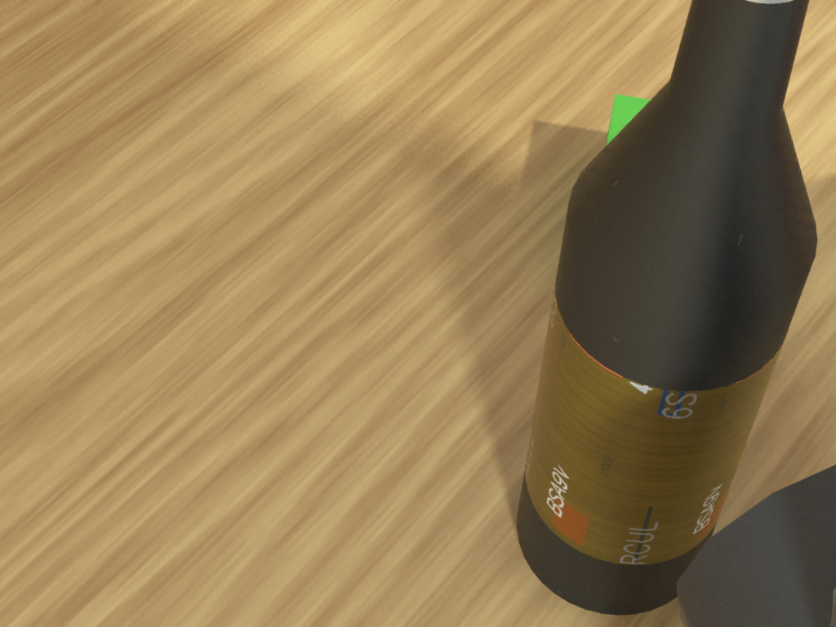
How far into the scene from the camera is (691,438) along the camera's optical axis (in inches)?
19.19

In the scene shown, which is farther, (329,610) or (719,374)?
(329,610)

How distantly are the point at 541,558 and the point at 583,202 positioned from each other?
7.10 inches

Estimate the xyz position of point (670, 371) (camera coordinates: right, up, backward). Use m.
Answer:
(0.077, -0.018, -0.459)

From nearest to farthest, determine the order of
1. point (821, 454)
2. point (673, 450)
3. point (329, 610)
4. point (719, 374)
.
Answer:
point (719, 374), point (673, 450), point (329, 610), point (821, 454)

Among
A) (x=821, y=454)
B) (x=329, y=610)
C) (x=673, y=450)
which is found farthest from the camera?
(x=821, y=454)

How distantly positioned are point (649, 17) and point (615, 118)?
12.8 centimetres

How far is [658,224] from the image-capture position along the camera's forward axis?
42.8cm

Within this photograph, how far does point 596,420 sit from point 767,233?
96mm

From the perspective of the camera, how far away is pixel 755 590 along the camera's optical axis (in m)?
0.389

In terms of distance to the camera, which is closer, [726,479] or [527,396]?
[726,479]

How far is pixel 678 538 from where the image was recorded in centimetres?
54.3

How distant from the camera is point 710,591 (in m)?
0.404

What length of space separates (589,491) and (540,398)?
0.036 metres

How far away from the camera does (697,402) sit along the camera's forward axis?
1.546 feet

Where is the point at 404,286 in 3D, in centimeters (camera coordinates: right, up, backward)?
(-0.6, 1.2, -68.1)

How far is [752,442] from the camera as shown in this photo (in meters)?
0.636

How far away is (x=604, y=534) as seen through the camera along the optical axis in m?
0.539

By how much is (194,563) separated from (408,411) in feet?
0.366

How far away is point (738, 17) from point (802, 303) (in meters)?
0.324

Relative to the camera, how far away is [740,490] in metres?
0.621

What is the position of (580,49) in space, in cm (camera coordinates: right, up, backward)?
(8.4, 13.7, -78.3)
